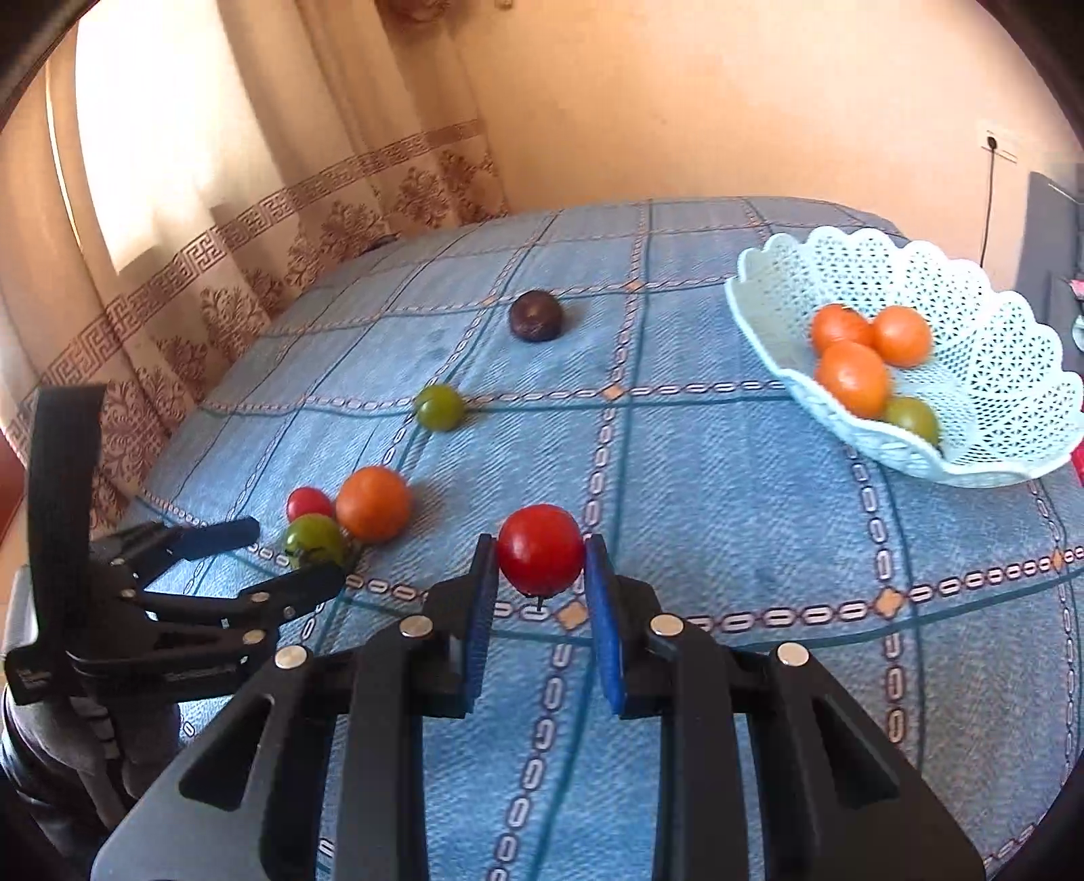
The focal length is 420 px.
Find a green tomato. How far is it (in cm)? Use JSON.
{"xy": [438, 405], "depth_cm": 23.5}
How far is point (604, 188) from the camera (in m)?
0.98
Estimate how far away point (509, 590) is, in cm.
16.8
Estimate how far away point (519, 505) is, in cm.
19.7
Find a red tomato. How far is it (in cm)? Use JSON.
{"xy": [540, 543], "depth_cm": 11.5}
